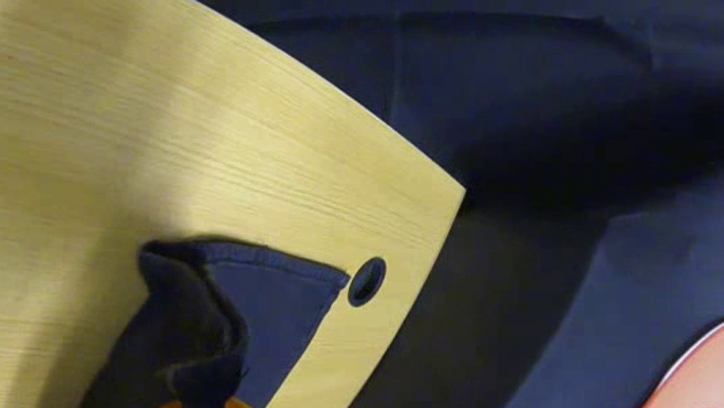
Determine whether the spot at pixel (11, 350) or the spot at pixel (414, 385) is closer to the camera.
the spot at pixel (11, 350)
Depth to the spot at pixel (408, 257), please.
18.9 in
Compute the depth of the spot at pixel (573, 235) in camera coordinates.
17.8 in
I'd like the distance from the camera to the spot at pixel (57, 143).
6.3 in
Compare the depth of the spot at pixel (522, 261) and the spot at pixel (463, 127); which is closer to the camera?
the spot at pixel (522, 261)
